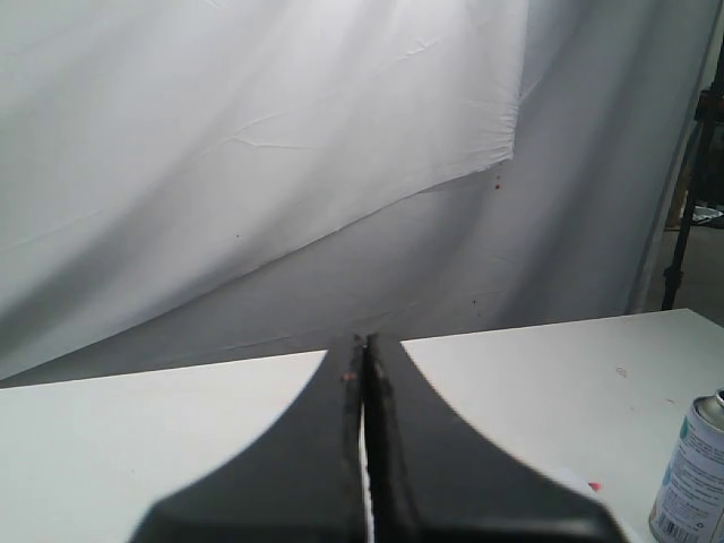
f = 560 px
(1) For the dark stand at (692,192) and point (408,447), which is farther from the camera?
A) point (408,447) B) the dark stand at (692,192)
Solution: B) the dark stand at (692,192)
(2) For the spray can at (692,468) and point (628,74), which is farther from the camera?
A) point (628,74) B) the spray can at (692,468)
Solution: A) point (628,74)
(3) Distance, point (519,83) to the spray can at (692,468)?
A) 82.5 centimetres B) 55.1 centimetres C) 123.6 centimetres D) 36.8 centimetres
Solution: A) 82.5 centimetres
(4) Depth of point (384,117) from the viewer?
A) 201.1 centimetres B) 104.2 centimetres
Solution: B) 104.2 centimetres
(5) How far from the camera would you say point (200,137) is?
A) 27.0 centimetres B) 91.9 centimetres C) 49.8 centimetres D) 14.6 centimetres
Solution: B) 91.9 centimetres
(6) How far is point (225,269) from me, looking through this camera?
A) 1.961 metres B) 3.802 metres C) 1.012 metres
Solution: C) 1.012 metres
